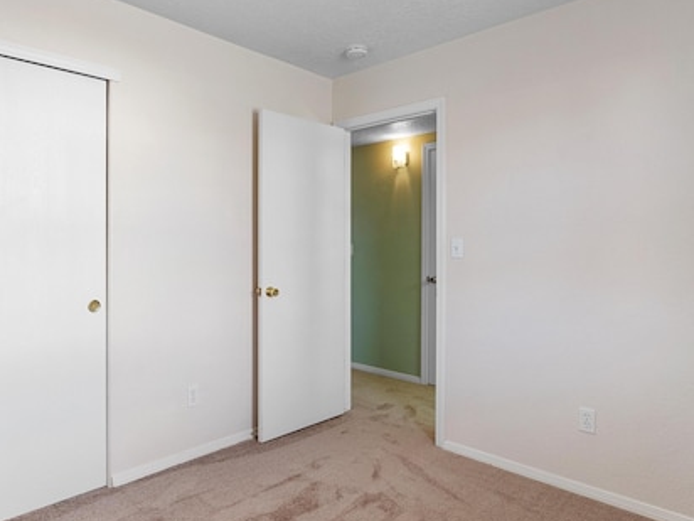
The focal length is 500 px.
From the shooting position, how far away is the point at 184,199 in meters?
2.78

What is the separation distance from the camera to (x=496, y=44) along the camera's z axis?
2.93 meters

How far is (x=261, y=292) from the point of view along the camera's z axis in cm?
314

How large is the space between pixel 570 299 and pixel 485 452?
3.35ft

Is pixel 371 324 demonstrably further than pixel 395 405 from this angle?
Yes

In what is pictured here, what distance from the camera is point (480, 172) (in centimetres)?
302

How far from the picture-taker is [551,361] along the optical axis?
2802 millimetres

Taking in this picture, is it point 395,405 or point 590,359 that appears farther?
point 395,405

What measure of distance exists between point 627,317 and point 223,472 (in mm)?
2188

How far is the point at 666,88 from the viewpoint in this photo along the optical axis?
2428mm

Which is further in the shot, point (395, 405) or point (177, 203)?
point (395, 405)

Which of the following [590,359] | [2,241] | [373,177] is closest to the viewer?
[2,241]

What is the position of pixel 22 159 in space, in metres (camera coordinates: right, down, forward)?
(-1.49, -0.46, 2.12)

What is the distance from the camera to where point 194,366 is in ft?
9.43

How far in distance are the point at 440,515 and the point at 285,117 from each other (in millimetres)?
2407

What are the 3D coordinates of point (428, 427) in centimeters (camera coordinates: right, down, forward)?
(54, 113, 353)

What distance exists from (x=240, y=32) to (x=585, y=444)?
291 cm

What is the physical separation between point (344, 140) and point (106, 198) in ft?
5.98

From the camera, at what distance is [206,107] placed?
2882 mm

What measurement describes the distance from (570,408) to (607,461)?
0.27 m

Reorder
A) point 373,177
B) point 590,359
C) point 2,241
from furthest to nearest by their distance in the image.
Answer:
point 373,177 → point 590,359 → point 2,241

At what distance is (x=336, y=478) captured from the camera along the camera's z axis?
2700 millimetres

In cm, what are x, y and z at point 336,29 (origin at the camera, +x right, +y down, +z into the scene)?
(-7, -134, 286)
